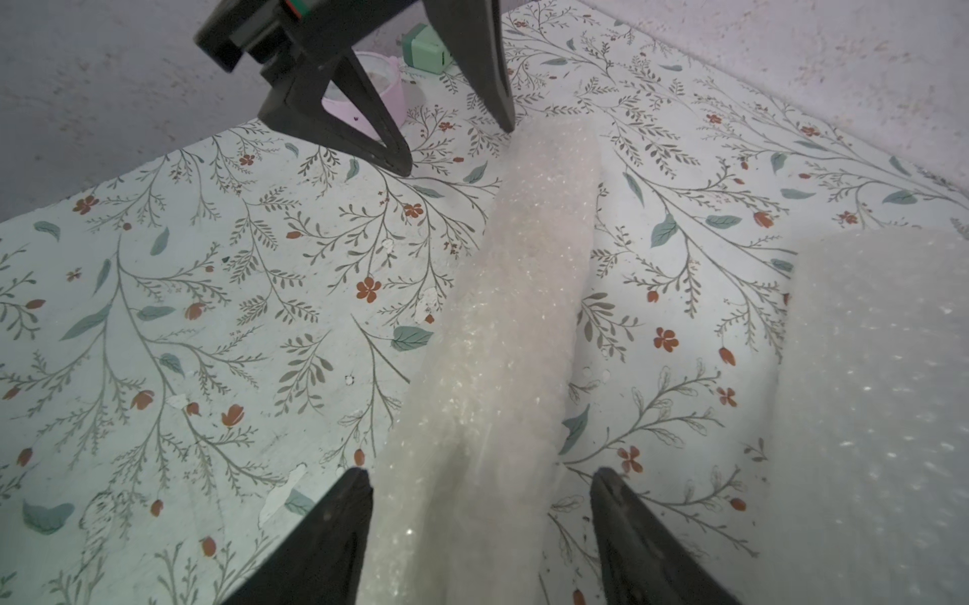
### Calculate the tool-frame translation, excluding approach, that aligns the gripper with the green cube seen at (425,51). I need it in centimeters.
The gripper should go 6.2 centimeters left and 14.5 centimeters up.

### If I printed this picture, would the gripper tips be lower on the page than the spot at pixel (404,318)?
Yes.

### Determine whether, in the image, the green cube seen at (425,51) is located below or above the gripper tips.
The green cube seen at (425,51) appears above the gripper tips in the image.

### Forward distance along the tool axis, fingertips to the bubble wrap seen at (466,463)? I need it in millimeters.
31 millimeters in the pointing direction.

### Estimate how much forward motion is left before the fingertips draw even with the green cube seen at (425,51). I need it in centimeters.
Roughly 37.0 centimeters ahead of the tips.

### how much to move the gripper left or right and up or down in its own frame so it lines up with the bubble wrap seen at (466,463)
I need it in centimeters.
It's 0.7 centimeters left and 2.8 centimeters down.

